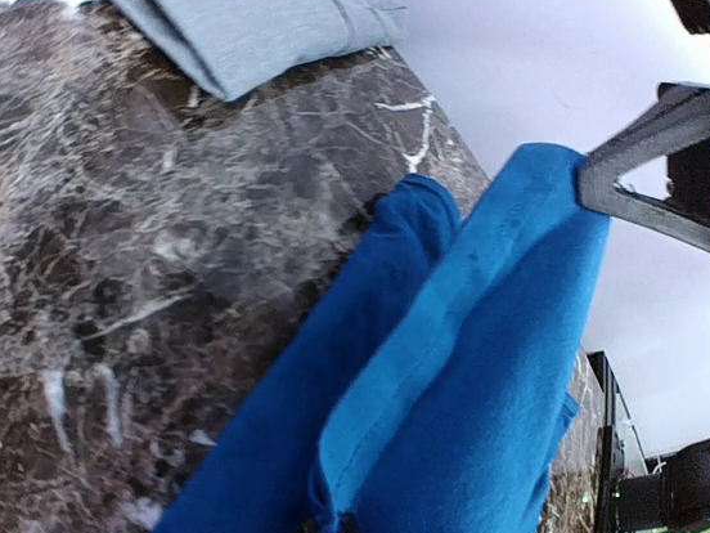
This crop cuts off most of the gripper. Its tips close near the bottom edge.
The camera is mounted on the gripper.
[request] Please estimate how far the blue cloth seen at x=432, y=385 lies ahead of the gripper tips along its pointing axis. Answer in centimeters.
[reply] 3.8 cm
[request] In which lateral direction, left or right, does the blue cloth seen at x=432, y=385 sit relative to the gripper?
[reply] right
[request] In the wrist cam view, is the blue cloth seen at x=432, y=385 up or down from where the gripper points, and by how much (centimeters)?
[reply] 1.4 cm up
